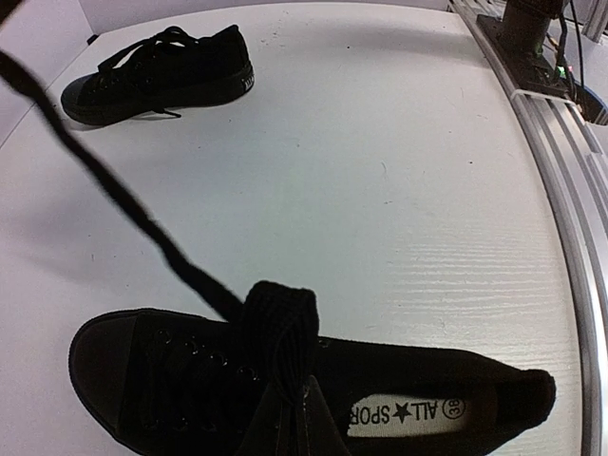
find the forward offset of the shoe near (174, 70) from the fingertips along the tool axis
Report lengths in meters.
0.258

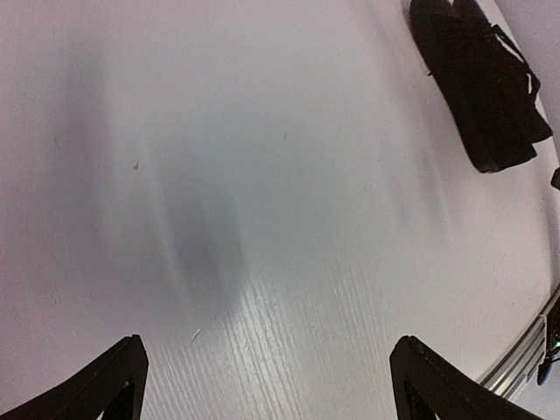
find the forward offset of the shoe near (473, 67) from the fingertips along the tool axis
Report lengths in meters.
0.272

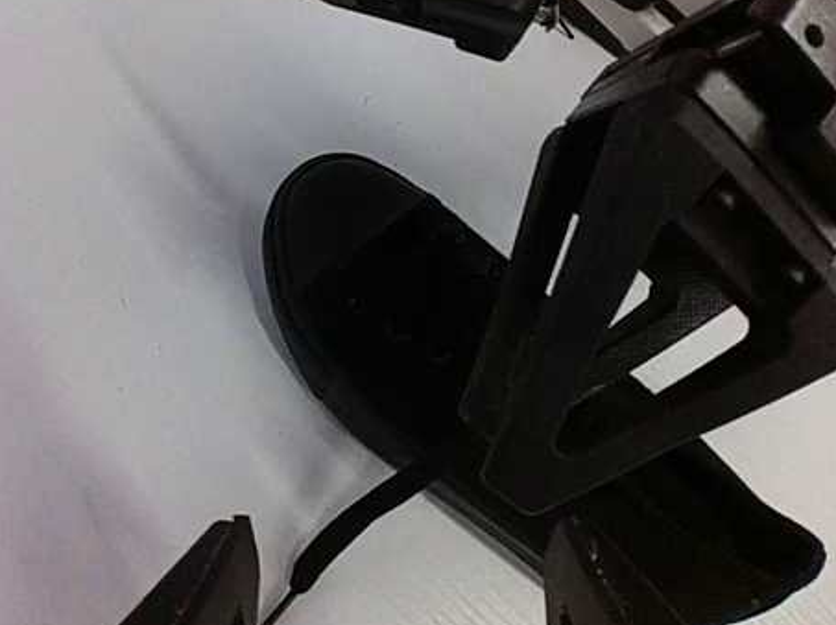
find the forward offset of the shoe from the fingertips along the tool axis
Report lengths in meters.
0.130

